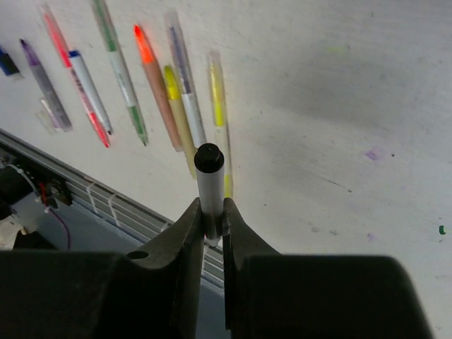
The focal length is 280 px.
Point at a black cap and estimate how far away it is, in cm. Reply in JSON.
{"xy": [209, 158], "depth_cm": 9.0}
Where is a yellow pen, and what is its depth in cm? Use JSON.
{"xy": [217, 85], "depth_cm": 19.8}
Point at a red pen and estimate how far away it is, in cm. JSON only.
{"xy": [54, 31], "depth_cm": 25.0}
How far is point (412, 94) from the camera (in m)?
0.146
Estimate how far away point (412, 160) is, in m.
0.165
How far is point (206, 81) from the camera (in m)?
0.207
